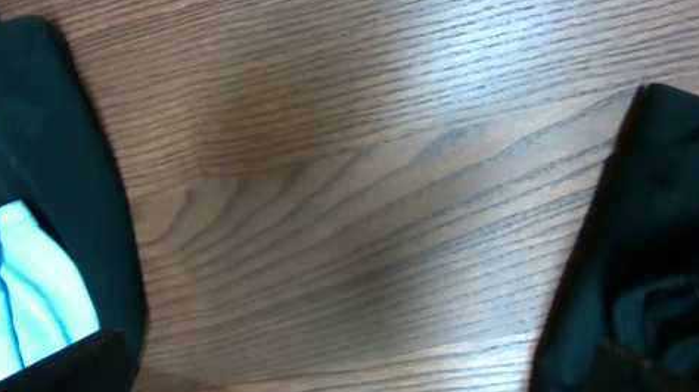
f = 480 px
The spot at 459,355 lies at roughly 0.270 metres from the camera.
From the viewpoint of this photo, the spot at 158,127 is 0.255 metres away.
The scene depth at the spot at 92,173 is 0.253 metres.
